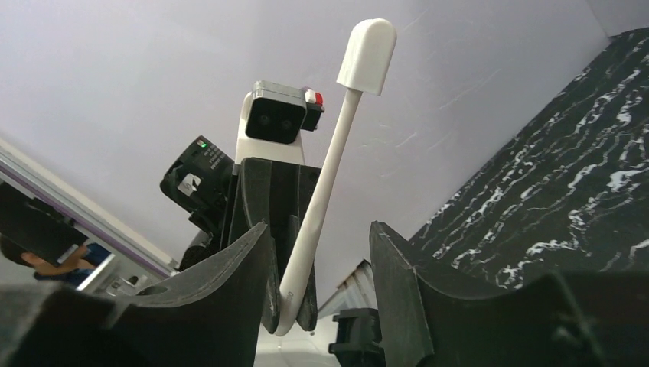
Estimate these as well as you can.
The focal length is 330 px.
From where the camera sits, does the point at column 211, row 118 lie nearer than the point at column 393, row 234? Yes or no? no
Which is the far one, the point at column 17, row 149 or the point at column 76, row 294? the point at column 17, row 149
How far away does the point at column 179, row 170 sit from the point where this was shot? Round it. approx. 12 inches
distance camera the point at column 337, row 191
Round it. approx. 29 inches
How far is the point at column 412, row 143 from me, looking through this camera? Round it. approx. 29 inches
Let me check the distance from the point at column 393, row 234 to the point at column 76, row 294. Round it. approx. 4 inches
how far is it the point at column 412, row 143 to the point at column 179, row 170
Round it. approx. 22 inches
